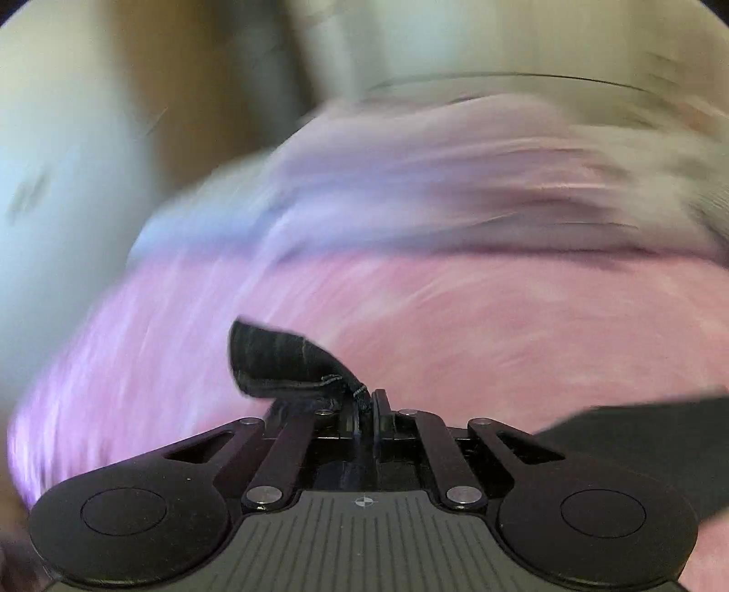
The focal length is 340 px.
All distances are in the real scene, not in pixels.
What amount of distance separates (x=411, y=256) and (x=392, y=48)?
5.416 feet

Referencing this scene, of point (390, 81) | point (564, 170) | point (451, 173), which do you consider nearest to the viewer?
point (564, 170)

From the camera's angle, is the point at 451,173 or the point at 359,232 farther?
the point at 359,232

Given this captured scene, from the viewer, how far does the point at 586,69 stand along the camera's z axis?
4.017ft

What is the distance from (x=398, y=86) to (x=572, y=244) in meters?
1.680

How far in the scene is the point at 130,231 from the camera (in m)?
1.595

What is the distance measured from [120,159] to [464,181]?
75.61 inches

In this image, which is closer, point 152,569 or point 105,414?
point 152,569

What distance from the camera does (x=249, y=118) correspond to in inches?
87.83

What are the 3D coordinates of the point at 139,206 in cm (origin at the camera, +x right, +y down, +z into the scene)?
(-135.8, -67.4, 162.1)

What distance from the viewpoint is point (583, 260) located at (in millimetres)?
553

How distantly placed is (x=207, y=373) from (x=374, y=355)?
0.299m

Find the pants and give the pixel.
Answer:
[283, 364]

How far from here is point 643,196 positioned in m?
0.494

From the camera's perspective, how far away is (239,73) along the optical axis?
2022 millimetres

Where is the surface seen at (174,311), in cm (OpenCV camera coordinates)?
(-47.3, -1.8, 74.2)

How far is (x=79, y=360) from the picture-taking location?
0.654m

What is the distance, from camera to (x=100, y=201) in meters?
1.368
